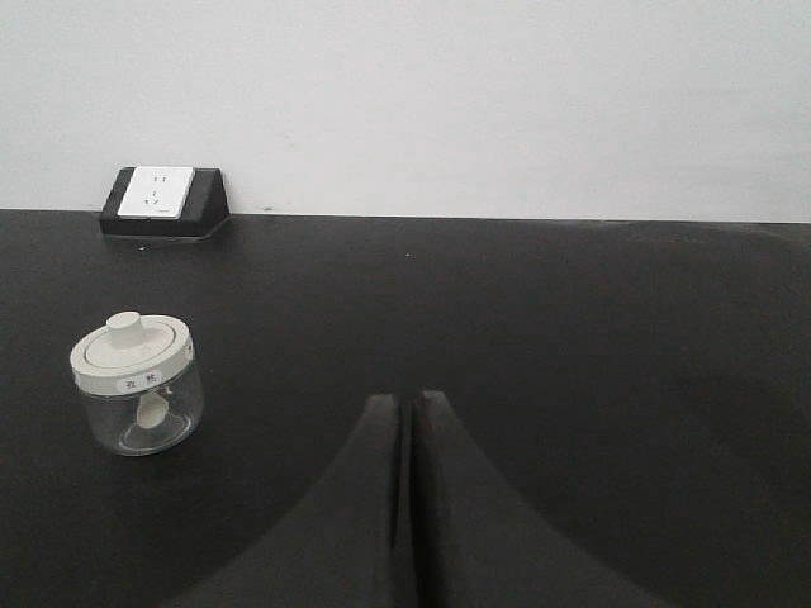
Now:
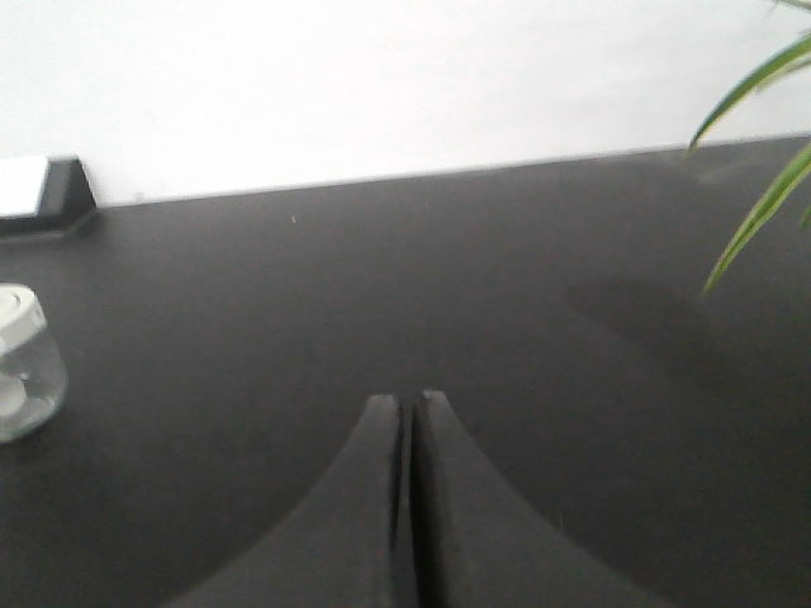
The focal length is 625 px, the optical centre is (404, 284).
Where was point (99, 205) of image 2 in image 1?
[232, 213]
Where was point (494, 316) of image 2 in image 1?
[597, 398]
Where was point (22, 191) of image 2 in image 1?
[168, 196]
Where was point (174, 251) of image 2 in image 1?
[296, 274]
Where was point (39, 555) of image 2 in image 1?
[172, 572]
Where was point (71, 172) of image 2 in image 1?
[212, 184]
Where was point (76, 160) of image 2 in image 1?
[218, 173]
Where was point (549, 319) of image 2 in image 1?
[653, 413]
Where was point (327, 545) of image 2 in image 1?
on the gripper
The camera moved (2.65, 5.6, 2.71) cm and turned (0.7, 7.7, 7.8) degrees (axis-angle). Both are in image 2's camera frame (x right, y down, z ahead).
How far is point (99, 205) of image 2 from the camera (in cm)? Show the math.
In image 1: (232, 213)
Lens distortion: small
Without the rotation = (232, 213) rotated by (-0.7, -7.7, -7.8) degrees = (130, 248)
Parallax in y = 248 - 205 = 43 px
Pixels from centre = 248 - 284 = -36 px
Depth = (focal length × move down - pixels from centre × move ahead) / parallax = (625 × 5.6 - (-36) × 2.71) / 43 = (3500 - (-97.56)) / 43 = 3597.56 / 43 = 83.7 cm
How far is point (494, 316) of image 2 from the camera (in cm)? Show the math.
In image 1: (597, 398)
Lens distortion: small
Without the rotation = (597, 398) rotated by (-0.7, -7.7, -7.8) degrees = (522, 381)
Parallax in y = 381 - 316 = 65 px
Pixels from centre = 381 - 284 = 97 px
Depth = (focal length × move down - pixels from centre × move ahead) / parallax = (625 × 5.6 - 97 × 2.71) / 65 = (3500 - 262.87) / 65 = 3237.13 / 65 = 49.8 cm
